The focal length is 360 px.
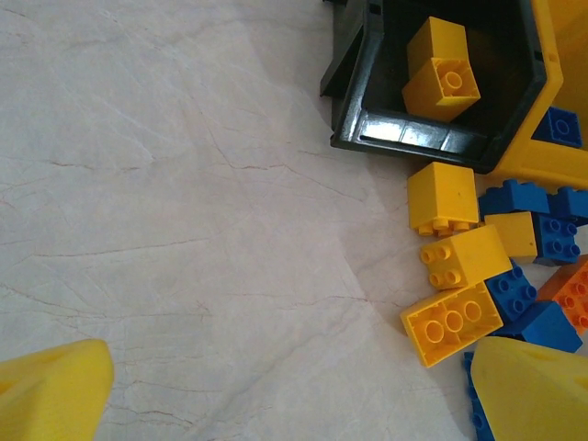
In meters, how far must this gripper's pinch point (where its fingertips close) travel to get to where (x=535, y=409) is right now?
0.053

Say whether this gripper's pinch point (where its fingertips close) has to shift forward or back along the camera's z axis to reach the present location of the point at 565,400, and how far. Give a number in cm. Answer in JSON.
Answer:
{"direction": "back", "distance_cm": 2.9}

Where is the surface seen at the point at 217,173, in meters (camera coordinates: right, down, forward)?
(-0.045, -0.031, 0.228)

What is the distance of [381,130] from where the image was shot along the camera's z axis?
22.4 cm

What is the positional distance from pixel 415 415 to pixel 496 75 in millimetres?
230

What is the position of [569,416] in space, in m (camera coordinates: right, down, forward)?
(0.049, 0.034, 0.063)

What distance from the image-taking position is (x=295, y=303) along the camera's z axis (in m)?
0.219

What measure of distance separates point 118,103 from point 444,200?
0.704ft

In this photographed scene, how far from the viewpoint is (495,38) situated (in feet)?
0.820

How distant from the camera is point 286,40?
0.885 feet

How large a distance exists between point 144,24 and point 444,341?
0.284m

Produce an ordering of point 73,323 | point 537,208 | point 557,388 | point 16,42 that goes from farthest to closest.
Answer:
point 537,208 > point 16,42 > point 73,323 > point 557,388

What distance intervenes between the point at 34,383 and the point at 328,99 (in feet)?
0.802

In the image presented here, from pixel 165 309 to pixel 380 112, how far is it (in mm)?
170

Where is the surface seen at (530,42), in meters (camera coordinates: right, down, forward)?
(0.151, -0.112, 0.223)

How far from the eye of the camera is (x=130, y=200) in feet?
0.686

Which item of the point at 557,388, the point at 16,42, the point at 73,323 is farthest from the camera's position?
the point at 16,42

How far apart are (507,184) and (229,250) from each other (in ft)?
0.660

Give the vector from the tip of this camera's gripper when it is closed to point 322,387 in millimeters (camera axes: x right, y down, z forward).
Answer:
(19, 62, 117)

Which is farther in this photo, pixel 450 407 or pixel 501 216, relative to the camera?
pixel 501 216

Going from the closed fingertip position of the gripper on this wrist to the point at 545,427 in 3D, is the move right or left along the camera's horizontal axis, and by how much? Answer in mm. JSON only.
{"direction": "right", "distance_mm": 49}

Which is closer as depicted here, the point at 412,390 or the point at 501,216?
the point at 412,390

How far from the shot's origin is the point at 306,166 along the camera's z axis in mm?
246

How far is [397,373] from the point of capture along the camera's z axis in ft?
0.736

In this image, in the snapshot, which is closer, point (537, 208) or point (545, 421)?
point (545, 421)

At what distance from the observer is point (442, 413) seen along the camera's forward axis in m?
0.225

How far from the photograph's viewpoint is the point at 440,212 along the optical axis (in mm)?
228
